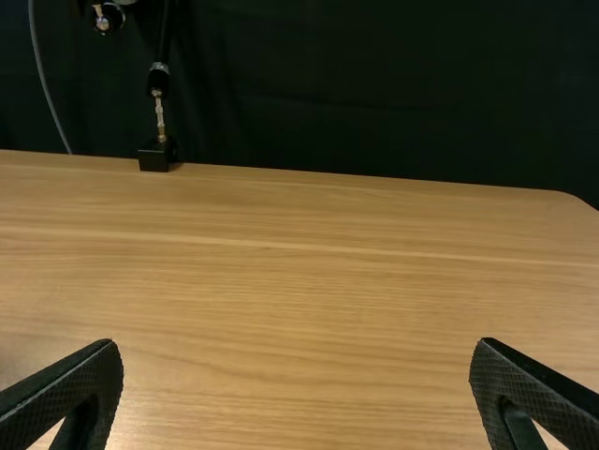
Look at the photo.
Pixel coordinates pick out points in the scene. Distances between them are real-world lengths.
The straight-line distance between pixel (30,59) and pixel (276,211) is 54.4 centimeters.
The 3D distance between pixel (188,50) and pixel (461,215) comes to 52.9 centimeters.
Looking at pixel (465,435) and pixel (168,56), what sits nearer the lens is pixel (465,435).
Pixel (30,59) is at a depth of 63.8 centimeters.
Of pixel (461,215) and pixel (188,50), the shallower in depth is pixel (461,215).
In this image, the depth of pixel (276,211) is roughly 49.0 centimeters.
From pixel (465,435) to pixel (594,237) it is 40.4 centimeters.
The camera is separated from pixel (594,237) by 48.7 centimeters.
